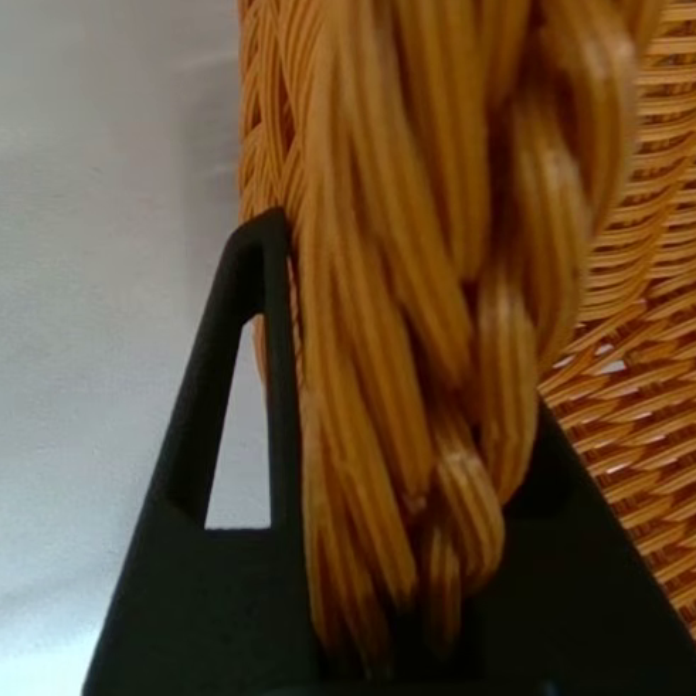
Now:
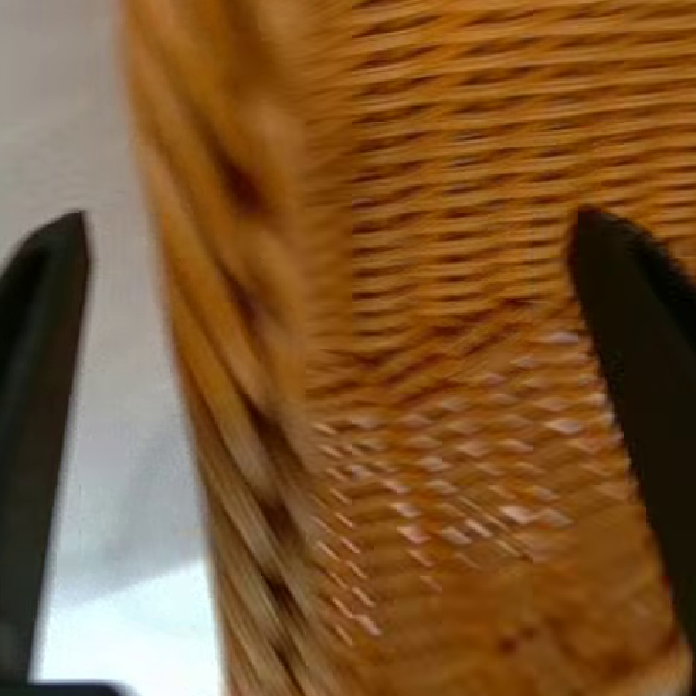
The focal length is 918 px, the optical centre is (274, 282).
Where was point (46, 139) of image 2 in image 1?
[18, 118]
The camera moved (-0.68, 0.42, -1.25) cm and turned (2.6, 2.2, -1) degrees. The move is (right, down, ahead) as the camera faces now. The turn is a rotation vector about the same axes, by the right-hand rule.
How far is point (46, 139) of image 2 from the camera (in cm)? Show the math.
Same point in image 1: (18, 118)
Lens distortion: small
Without the rotation = (18, 118) rotated by (-2.6, -2.2, 1) degrees = (-16, 154)
Parallax in x = -16 − 46 = -62 px
Pixels from centre = -16 − 274 = -290 px
Depth = (focal length × move right − pixels from centre × move ahead) / parallax = (918 × (-0.68) − (-290) × (-1.25)) / (-62) = (-624.24 − 362.5) / (-62) = -986.74 / (-62) = 15.9 cm
